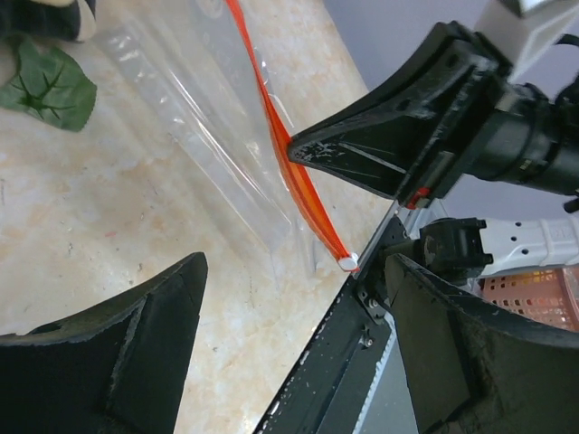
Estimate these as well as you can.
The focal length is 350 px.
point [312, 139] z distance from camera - 227 millimetres
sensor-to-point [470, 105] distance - 192 millimetres
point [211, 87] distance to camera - 394 millimetres
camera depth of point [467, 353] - 77 millimetres
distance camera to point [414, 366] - 112 millimetres
